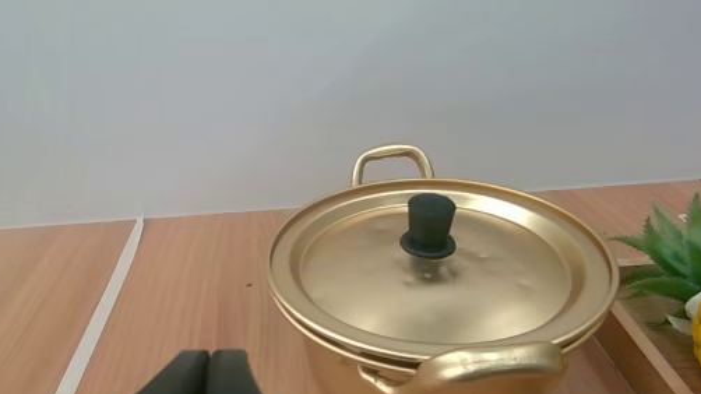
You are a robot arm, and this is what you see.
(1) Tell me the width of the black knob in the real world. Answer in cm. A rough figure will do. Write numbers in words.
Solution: two centimetres
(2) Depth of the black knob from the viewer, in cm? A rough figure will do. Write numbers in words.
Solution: twenty-six centimetres
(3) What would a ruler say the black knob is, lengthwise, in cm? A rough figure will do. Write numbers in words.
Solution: three centimetres
